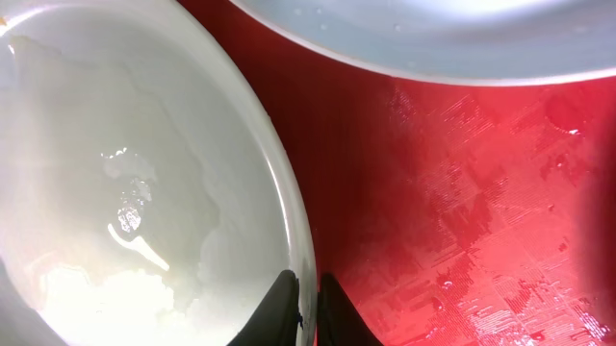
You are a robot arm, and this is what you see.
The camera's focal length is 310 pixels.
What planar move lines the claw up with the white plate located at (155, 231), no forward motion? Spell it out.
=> Left by six centimetres / up by zero centimetres.
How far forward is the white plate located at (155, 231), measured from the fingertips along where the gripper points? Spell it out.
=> Two centimetres.
